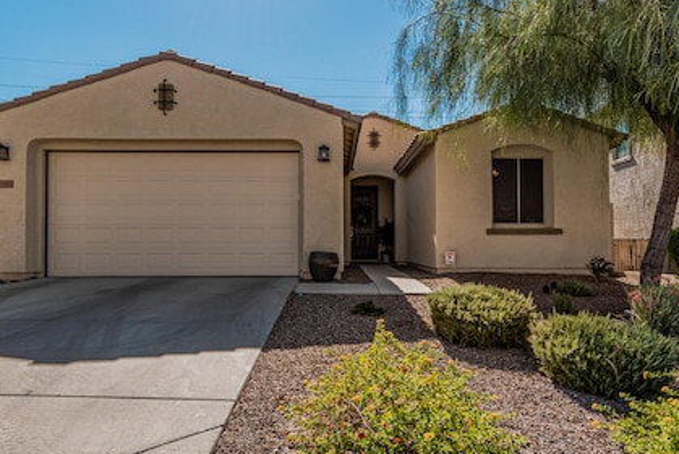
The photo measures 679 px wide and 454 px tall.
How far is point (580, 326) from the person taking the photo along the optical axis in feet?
13.6

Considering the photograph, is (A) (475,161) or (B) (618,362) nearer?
(B) (618,362)

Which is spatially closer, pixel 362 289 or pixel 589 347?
pixel 589 347

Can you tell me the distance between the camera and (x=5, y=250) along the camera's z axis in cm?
968

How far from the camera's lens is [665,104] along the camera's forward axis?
5.65 m

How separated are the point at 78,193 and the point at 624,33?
10174 millimetres

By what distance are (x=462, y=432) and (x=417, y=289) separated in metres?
5.94

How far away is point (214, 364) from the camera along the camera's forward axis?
4.34 meters

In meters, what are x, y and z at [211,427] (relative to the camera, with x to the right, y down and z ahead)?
(-0.85, 1.34, 3.11)

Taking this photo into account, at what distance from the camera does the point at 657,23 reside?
16.7 ft

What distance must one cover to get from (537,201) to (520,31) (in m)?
5.71

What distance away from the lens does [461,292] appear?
5265 mm

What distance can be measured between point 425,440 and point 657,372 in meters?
2.43

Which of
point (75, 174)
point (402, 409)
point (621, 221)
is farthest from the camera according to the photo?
point (621, 221)

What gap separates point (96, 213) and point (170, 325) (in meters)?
5.56

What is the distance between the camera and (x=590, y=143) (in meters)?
9.89

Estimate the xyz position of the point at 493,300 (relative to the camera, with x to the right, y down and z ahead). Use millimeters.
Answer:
(1684, 810, 5057)

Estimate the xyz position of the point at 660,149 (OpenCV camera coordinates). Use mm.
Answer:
(5355, -1279, 7707)

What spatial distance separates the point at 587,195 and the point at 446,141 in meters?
3.43

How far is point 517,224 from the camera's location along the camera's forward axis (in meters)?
10.7

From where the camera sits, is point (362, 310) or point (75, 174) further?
point (75, 174)

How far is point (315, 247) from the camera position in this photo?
9609 millimetres

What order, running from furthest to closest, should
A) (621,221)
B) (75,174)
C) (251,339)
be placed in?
(621,221) > (75,174) > (251,339)
